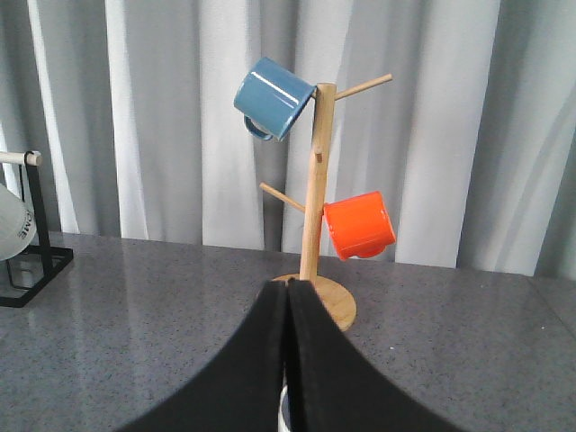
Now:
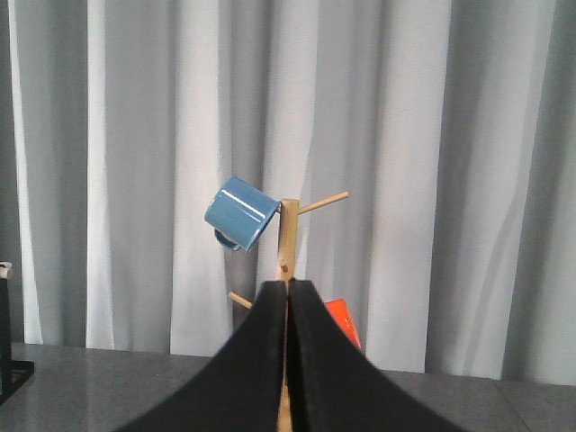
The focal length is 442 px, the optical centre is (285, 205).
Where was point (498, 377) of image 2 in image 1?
[531, 273]
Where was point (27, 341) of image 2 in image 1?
[64, 230]
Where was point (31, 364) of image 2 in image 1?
[70, 250]
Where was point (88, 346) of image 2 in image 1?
[123, 236]
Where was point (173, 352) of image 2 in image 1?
[205, 243]
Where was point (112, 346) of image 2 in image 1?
[146, 236]
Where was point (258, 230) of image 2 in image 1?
[291, 118]
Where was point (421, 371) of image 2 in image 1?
[452, 266]
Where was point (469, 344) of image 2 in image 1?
[504, 241]
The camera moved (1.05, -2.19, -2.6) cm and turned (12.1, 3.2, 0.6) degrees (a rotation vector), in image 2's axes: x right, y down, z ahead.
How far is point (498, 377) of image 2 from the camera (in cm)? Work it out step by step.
Match in image 1: (531, 273)
Lens distortion: small
Corrected for the turn = (531, 273) rotated by (-12.1, -3.2, -0.6) degrees = (513, 367)
Disparity in x = 513 - 498 = 15 px
Pixels from centre = 513 - 285 = 228 px
Depth = (focal length · move right - pixels from centre · move ahead) / disparity = (442 · 1.05 - 228 · (-2.6)) / 15 = (464.1 - (-592.8)) / 15 = 1056.9 / 15 = 70.5 cm
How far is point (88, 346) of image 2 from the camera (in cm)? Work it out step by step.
Match in image 1: (123, 236)
Lens distortion: small
Corrected for the turn = (123, 236) rotated by (-12.1, -3.2, -0.6) degrees = (88, 337)
Disparity in y = 337 - 346 = -9 px, too small to triangulate
Depth ≈ 72.5 cm
